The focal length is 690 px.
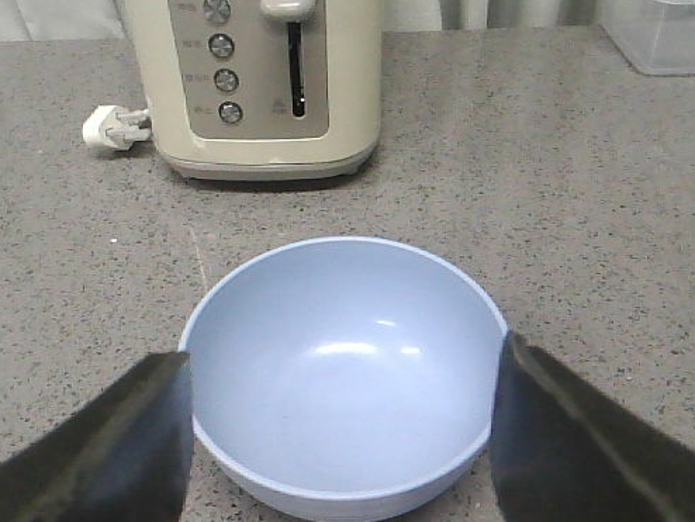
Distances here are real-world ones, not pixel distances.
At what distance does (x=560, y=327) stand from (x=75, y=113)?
1.290ft

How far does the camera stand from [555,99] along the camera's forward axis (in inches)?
21.06

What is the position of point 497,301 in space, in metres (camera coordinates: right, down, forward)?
(0.081, 0.022, 0.374)

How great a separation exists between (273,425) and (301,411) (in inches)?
0.59

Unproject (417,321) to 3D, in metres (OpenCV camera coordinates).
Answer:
(0.033, 0.029, 0.333)

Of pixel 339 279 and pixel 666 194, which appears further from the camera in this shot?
pixel 666 194

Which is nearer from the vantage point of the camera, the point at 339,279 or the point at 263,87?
the point at 339,279

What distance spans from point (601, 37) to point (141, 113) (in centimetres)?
40.7

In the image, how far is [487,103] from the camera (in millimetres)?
533

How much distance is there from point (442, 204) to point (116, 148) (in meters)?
0.229

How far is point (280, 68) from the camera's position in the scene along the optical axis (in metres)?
0.382

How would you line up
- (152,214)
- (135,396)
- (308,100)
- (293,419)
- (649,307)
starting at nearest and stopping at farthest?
(135,396) → (293,419) → (649,307) → (308,100) → (152,214)

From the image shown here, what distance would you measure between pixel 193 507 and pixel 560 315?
0.670ft

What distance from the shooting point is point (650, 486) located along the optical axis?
74 mm

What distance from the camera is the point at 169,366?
10.5cm

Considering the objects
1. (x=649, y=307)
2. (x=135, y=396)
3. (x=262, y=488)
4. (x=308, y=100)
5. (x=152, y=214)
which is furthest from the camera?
(x=152, y=214)

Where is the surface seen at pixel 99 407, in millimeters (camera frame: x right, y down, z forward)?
(-32, 19, 91)

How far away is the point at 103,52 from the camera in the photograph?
612mm

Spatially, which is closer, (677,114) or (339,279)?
(339,279)

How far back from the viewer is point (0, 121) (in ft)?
1.723

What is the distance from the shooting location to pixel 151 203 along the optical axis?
1.454 feet

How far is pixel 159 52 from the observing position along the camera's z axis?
382 millimetres

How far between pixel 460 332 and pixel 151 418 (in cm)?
23.3
